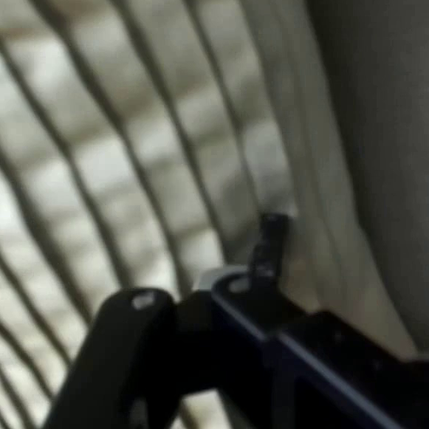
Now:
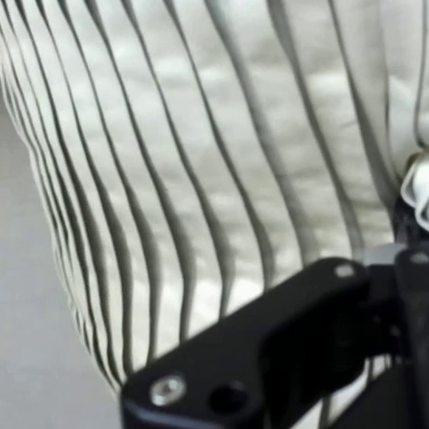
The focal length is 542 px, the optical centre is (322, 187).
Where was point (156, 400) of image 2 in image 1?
on the gripper
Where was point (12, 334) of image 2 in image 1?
hidden
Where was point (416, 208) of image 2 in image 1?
moved
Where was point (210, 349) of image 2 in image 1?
on the gripper
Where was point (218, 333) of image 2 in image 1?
on the gripper
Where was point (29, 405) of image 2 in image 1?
out of view
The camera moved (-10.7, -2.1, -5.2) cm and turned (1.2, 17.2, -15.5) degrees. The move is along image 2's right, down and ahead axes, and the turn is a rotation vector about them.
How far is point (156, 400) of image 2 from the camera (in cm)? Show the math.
Match in image 1: it moves with the camera, so can't triangulate
Depth by eye ≈ 8.4 cm
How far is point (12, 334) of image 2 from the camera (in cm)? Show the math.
Match in image 1: hidden, so can't triangulate
Depth by eye ≈ 52.6 cm
